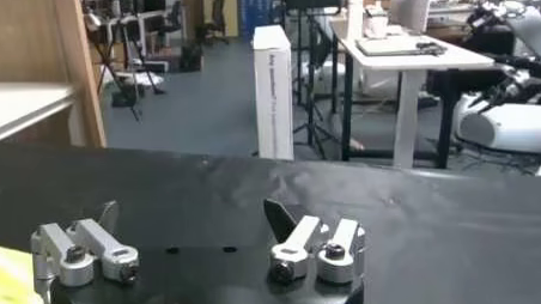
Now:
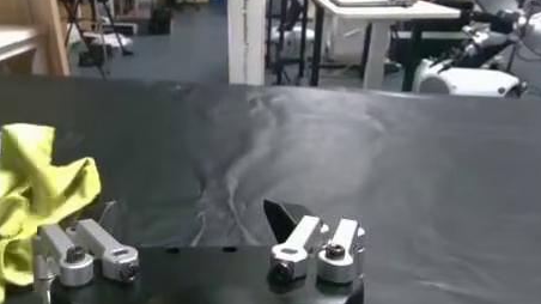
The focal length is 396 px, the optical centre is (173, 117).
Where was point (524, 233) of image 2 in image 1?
out of view
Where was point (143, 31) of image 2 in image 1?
[174, 69]
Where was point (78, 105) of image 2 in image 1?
[111, 181]
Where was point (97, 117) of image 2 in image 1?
[128, 195]
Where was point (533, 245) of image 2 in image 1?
out of view
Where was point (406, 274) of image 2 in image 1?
out of view
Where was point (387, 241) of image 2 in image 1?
out of view
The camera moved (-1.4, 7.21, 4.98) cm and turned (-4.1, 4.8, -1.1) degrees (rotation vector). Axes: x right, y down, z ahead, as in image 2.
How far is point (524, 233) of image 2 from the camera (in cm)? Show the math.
Same point in image 1: out of view, so can't triangulate
Estimated depth: about 28.2 cm
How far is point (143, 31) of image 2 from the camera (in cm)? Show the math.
Same point in image 1: (174, 69)
Lens distortion: small
Corrected for the turn = (174, 69) rotated by (4.1, -4.8, 1.1) degrees = (142, 39)
Shift in y = 39 - 31 = 8 px, too small to triangulate
Estimated depth: about 448.7 cm
